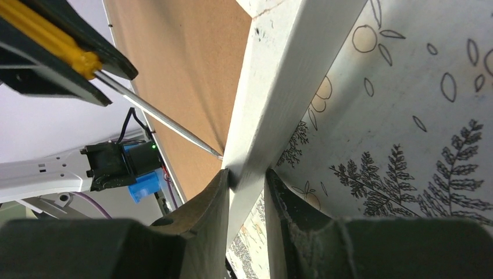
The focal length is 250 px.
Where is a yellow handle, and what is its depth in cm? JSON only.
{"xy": [21, 17], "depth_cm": 12.8}
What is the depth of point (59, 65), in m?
0.13
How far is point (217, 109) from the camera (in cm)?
18.5
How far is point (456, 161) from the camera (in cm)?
6.5
